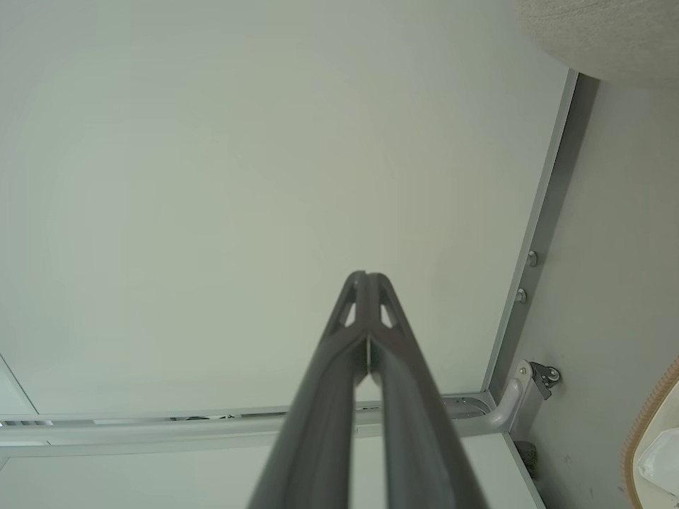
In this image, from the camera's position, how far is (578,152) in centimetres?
64.7

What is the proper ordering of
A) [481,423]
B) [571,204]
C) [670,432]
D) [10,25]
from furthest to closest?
[481,423]
[571,204]
[10,25]
[670,432]

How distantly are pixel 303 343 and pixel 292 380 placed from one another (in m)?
0.12

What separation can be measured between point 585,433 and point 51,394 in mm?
1194

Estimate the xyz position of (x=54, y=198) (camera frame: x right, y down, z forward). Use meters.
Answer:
(-0.505, -0.100, 0.622)

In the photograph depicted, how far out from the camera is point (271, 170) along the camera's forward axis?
628mm

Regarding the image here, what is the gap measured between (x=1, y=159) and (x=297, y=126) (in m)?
0.50

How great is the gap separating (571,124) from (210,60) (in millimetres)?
679

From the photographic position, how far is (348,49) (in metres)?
0.54

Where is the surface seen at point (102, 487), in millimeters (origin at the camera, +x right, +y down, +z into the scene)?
(-483, 475, 702)

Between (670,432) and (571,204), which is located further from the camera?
(571,204)

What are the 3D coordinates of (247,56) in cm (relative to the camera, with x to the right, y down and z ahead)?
(-14.4, -31.0, 54.4)

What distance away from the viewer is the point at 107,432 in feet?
2.64

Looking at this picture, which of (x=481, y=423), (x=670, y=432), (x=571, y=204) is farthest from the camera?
(x=481, y=423)

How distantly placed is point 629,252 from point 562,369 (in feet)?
0.98

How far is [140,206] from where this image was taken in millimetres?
640

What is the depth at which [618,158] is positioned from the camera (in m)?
0.55

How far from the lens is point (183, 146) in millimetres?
599

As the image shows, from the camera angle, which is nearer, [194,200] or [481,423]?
[194,200]

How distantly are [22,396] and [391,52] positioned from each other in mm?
1101

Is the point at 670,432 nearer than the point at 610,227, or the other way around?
the point at 670,432

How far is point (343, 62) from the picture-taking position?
1.810ft

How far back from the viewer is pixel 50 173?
601mm
